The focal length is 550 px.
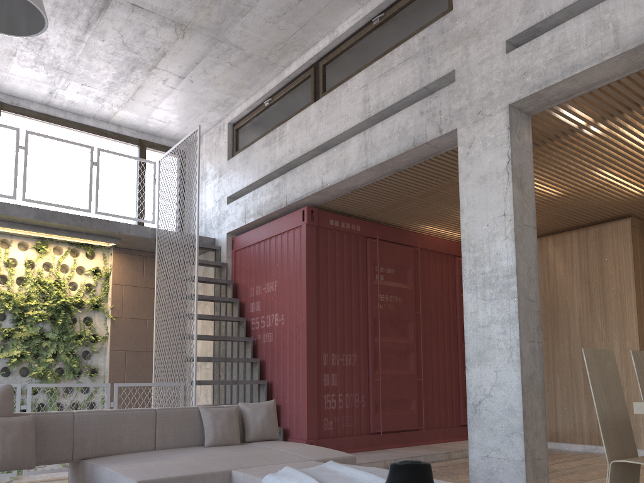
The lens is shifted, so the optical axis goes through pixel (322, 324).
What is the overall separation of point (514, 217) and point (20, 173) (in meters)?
6.95

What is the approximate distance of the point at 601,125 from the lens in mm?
4968

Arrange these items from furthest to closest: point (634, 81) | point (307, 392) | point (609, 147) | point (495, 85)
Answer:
point (307, 392) → point (609, 147) → point (495, 85) → point (634, 81)

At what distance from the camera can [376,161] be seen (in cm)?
577

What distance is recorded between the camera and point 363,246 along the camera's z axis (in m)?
7.50

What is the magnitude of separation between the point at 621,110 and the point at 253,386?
5.19 m

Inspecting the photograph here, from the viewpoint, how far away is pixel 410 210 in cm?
730

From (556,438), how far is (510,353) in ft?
14.6

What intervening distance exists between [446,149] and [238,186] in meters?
3.68

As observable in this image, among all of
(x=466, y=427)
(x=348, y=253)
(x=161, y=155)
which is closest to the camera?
(x=348, y=253)

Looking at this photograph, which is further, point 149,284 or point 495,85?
point 149,284

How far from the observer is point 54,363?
793 cm

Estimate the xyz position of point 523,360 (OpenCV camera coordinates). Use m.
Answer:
(1.59, 0.28, 4.34)

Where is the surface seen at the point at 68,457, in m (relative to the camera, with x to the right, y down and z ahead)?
(-1.84, 0.96, 4.00)

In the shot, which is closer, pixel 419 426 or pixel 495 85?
pixel 495 85

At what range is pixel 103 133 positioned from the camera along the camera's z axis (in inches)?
342

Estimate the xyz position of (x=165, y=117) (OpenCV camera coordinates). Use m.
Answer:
(-2.45, -3.22, 8.60)

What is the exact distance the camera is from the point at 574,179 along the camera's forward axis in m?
6.24

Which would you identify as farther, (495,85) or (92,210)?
(92,210)

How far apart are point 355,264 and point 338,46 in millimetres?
2646

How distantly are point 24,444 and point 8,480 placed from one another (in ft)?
15.3

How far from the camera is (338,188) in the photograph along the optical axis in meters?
6.47

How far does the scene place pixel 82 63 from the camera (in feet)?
23.4
